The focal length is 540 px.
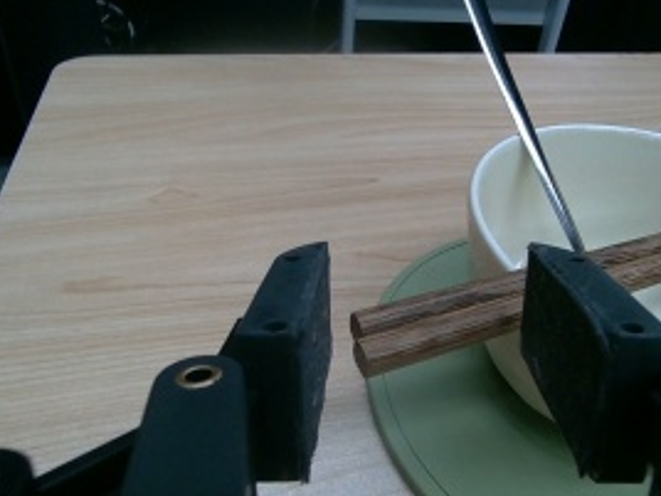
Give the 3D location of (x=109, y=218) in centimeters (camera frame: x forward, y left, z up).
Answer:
(24.9, 9.8, 1.3)

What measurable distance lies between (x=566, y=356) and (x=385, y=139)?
25.4 centimetres

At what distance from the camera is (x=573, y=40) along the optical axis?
6.459 ft

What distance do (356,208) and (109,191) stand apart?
118mm

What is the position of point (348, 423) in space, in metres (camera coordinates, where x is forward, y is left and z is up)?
(0.172, -0.006, -0.057)

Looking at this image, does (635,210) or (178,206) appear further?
(178,206)

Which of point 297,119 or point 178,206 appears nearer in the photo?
point 178,206

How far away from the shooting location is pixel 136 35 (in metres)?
1.51

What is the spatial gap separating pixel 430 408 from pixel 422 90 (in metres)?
0.26

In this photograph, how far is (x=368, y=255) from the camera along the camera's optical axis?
237 millimetres

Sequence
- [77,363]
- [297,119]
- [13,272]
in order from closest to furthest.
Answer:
1. [77,363]
2. [13,272]
3. [297,119]

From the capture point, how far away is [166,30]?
5.309 ft

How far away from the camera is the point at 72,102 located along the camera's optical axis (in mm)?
331

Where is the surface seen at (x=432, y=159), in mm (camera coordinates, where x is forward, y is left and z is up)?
(304, -59, 51)

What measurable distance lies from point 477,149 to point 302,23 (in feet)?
4.98

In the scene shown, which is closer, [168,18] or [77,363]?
[77,363]

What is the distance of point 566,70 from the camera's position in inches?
16.69

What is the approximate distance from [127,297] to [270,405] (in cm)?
15.3

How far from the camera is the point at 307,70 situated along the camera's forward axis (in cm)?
39.1

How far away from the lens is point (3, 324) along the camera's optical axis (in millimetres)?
200

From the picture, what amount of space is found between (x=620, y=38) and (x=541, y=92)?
199.4cm

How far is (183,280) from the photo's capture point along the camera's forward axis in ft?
0.72

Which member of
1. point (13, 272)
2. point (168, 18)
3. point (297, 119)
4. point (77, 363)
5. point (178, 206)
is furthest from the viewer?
point (168, 18)
